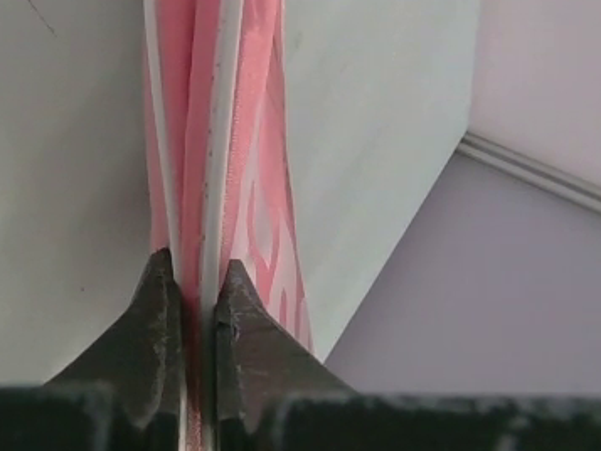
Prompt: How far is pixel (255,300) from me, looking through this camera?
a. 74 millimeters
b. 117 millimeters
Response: b

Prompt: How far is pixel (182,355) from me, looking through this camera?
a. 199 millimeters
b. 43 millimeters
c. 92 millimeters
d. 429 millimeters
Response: c

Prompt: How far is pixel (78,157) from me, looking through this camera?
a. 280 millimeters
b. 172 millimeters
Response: a

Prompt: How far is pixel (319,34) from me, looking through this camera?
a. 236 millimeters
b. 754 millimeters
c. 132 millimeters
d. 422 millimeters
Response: d

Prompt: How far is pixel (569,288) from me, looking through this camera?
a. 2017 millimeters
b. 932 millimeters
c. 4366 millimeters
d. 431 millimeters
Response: b

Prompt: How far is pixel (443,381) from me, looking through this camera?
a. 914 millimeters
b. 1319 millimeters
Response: a

